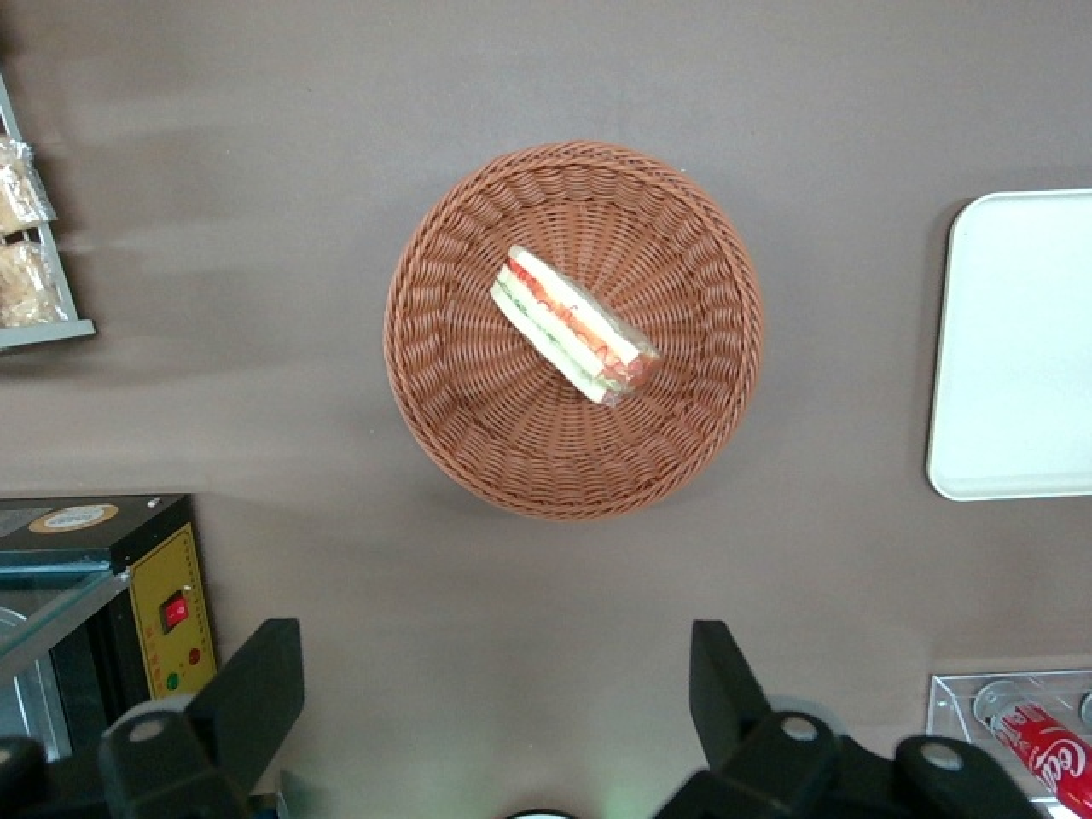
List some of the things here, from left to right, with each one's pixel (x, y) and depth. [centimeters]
- gray metal rack: [11, 338]; 48.3 cm
- plastic wrapped bread: [29, 296]; 51.1 cm
- plastic wrapped bread: [604, 357]; 44.5 cm
- brown wicker basket: [638, 232]; 53.3 cm
- white tray: [1012, 418]; 58.9 cm
- red soda can: [1055, 756]; 57.7 cm

